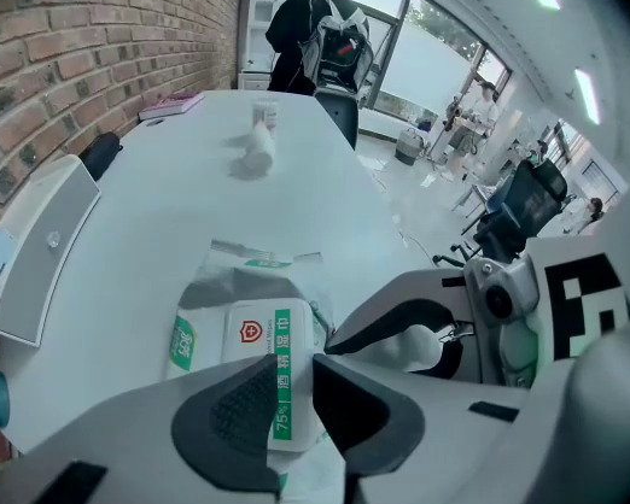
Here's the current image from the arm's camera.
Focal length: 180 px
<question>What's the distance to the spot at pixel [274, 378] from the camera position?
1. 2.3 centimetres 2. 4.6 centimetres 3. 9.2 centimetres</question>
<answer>3</answer>
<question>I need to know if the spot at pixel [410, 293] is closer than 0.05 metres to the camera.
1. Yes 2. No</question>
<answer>2</answer>
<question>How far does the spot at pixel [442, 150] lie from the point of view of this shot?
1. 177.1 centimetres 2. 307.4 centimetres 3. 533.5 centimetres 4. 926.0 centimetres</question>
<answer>2</answer>
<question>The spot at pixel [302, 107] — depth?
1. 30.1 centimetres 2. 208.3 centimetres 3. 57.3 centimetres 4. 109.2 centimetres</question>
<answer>3</answer>
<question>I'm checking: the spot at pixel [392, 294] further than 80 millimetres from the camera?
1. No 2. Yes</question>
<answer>2</answer>
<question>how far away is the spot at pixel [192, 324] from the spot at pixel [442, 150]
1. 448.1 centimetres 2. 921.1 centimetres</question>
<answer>1</answer>
